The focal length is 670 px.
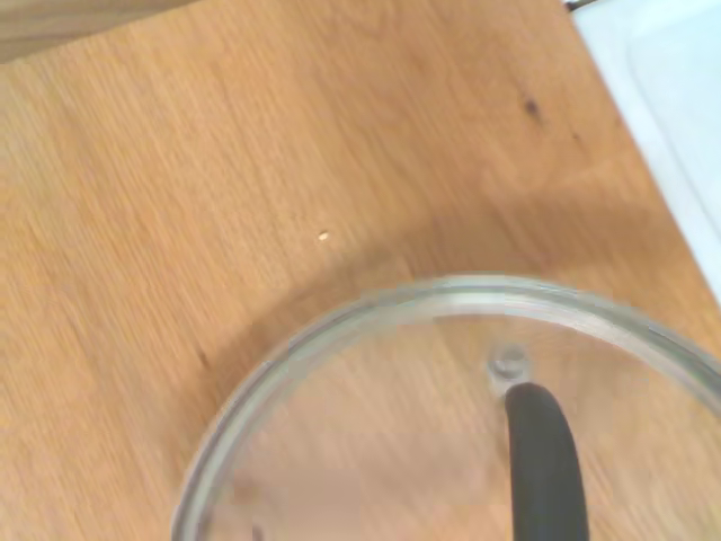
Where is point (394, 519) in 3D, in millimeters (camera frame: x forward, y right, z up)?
(209, 8, -75)

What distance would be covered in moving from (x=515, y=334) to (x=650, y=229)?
6.7cm

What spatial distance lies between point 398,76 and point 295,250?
2.84 inches

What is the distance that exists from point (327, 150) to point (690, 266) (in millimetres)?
137

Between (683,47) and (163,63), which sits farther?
(683,47)

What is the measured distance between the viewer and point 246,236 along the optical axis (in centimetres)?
21.5

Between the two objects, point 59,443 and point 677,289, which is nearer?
point 59,443

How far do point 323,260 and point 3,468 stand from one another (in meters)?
0.108

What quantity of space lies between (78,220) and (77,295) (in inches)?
0.90

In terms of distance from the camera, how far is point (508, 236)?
233 millimetres

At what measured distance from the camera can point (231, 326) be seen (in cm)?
20.9

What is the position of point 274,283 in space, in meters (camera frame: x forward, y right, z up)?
(0.214, -0.030, -0.003)

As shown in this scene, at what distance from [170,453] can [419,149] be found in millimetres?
126

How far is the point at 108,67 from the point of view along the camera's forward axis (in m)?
0.215

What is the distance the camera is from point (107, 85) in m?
0.214

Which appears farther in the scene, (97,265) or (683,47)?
(683,47)

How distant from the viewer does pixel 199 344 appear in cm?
20.6

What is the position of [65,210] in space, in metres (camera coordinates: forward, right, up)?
(0.205, -0.091, 0.019)

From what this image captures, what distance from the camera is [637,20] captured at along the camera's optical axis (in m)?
0.274

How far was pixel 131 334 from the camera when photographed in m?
0.202

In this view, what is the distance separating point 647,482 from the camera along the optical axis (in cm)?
22.7
